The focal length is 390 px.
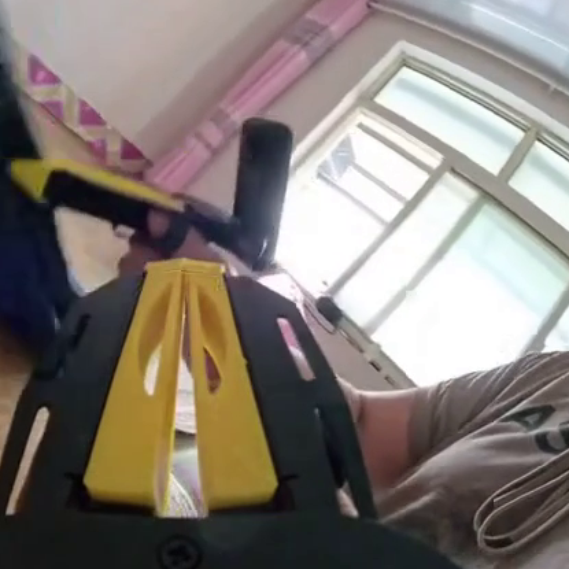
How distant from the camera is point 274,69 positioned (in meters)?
2.45

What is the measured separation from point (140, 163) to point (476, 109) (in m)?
2.47

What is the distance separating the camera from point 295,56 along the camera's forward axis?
245.3 cm

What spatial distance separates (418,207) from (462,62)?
3.595 feet

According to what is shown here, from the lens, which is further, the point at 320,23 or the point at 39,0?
the point at 320,23

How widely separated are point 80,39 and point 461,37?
2507 mm

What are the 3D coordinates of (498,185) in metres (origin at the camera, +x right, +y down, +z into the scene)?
(1.365, -0.576, 2.224)

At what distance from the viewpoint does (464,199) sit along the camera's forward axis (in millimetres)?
2316

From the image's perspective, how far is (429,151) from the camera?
7.929ft

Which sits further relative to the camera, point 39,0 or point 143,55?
point 143,55

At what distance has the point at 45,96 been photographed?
177.0cm

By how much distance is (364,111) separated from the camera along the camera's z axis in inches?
101.87

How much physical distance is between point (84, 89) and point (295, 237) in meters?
1.65

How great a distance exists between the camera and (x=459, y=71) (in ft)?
7.71

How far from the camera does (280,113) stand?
8.588 ft

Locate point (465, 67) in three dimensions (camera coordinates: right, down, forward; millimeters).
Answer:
(1314, -1417, 2288)

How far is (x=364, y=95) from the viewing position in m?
2.59

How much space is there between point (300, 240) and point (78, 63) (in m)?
1.78

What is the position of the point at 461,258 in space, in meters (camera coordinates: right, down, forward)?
(1.080, -0.141, 2.256)

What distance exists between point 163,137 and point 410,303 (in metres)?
2.02
